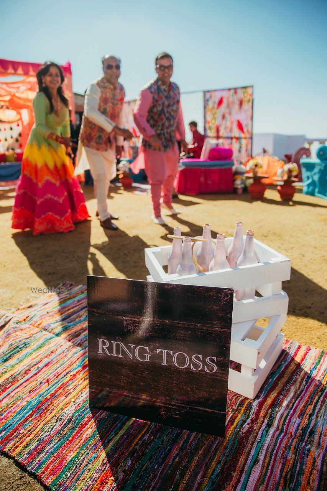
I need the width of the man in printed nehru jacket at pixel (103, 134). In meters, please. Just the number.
0.46
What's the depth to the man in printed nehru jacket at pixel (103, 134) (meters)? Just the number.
3.58
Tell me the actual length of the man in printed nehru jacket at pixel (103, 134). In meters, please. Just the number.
1.51
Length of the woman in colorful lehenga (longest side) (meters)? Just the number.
1.51
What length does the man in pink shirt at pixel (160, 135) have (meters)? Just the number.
1.57
